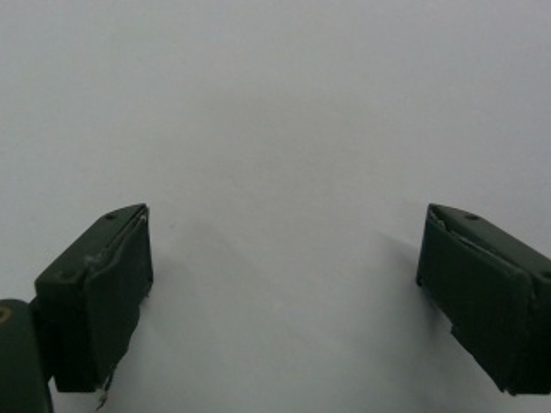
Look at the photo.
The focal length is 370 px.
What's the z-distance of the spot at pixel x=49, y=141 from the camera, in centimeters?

12.5cm

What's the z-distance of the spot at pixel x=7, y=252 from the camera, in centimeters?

10.5cm

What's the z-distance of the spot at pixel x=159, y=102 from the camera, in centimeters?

13.5cm

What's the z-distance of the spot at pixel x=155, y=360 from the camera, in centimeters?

9.3cm

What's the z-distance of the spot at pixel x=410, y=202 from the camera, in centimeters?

12.1cm

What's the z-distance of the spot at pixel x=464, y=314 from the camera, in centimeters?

7.7cm

